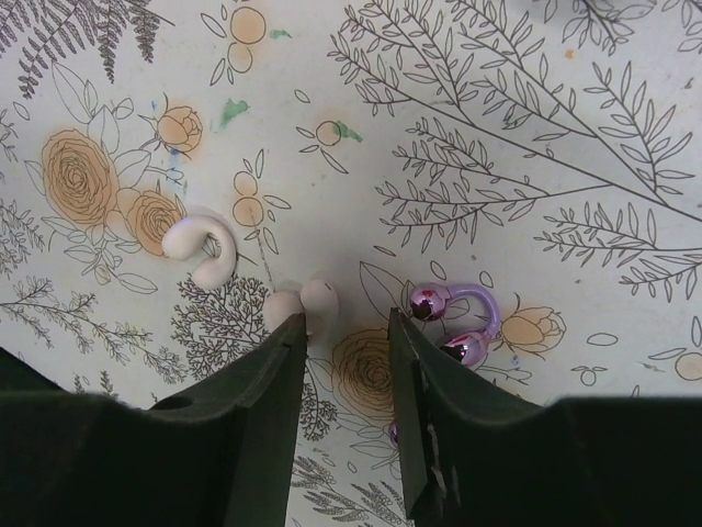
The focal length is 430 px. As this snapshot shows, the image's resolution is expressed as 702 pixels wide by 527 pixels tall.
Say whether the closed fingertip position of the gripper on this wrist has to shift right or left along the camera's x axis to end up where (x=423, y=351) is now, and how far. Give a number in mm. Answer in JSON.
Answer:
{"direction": "right", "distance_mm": 19}

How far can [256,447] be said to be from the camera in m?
0.072

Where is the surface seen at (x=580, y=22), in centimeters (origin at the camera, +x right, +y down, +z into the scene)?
(6.0, -6.4, 11.1)

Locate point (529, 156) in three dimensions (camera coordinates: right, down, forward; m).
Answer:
(0.051, -0.032, 0.124)

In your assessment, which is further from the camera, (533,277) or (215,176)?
(215,176)

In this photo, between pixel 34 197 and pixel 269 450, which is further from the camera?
pixel 34 197

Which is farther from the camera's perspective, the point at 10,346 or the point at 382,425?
the point at 10,346

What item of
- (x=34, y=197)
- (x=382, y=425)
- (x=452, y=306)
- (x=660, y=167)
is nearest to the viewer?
(x=660, y=167)

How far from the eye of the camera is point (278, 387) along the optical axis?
92mm

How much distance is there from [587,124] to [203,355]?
6.44 inches

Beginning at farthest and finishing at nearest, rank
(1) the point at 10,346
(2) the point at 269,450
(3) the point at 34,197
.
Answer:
(1) the point at 10,346 > (3) the point at 34,197 > (2) the point at 269,450

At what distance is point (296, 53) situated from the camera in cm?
13.5

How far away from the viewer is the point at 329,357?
165 mm

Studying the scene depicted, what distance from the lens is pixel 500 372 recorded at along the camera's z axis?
0.479ft

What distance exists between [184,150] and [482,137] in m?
0.105

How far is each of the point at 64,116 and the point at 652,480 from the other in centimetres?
20.9

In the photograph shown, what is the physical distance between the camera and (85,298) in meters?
0.196

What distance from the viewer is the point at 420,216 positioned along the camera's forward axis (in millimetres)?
139

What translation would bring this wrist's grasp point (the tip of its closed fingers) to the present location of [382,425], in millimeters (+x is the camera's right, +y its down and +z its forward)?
(13, 42, 18)

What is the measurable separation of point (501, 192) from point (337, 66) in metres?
0.064

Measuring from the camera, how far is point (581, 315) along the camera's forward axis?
0.133 m

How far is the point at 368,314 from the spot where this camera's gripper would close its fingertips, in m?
0.010

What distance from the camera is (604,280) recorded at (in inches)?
5.02

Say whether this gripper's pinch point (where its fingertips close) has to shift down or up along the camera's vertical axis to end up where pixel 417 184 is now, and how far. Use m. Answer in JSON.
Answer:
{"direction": "up", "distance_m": 0.045}

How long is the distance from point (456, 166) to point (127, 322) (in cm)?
15.6

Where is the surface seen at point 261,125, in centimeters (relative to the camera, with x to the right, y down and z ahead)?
(-3.0, -4.8, 14.6)
